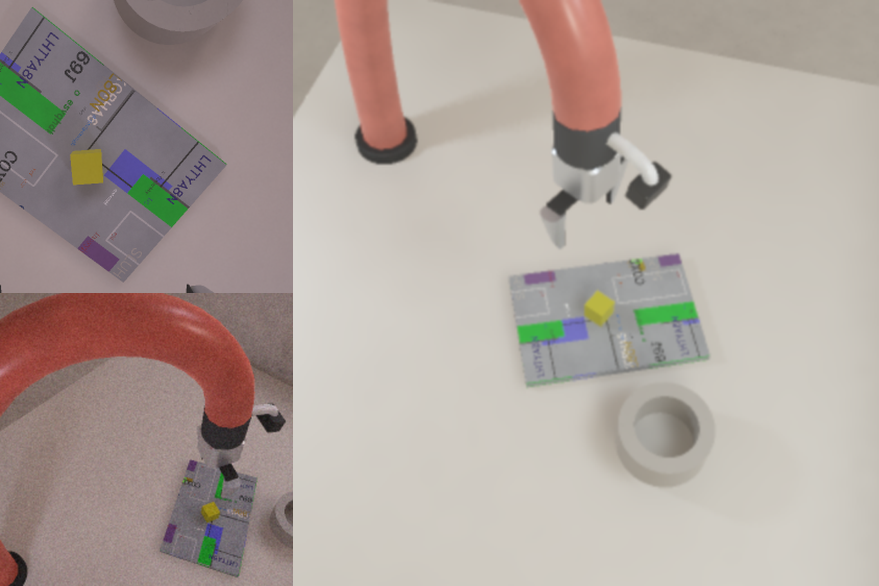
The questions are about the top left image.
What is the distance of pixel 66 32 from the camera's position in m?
0.29

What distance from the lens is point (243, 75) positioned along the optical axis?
1.052 ft

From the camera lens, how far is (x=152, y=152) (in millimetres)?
304

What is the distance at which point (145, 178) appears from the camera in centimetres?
30.6

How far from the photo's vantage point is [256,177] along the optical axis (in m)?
0.33

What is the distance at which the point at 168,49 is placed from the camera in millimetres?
307

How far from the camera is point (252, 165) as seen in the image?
1.090ft

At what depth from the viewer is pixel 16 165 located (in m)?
0.28

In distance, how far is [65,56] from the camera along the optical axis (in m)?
0.28
